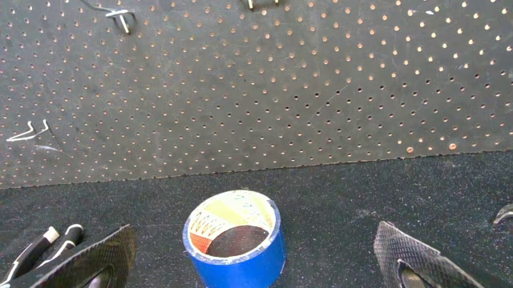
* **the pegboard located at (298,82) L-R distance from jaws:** Right by 4.8 centimeters.
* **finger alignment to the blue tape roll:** Left by 0.4 centimeters; down by 12.0 centimeters.
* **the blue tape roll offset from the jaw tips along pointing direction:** 6.9 centimeters.
